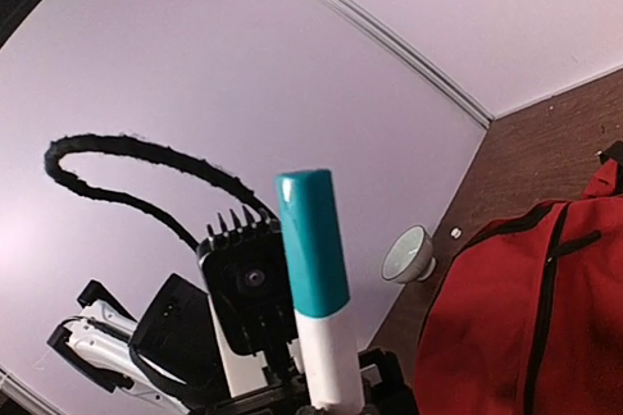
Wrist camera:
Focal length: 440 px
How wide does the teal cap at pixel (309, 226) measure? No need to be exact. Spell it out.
One centimetre

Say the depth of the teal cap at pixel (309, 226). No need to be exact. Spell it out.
Eight centimetres

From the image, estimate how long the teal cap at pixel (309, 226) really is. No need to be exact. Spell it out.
Three centimetres

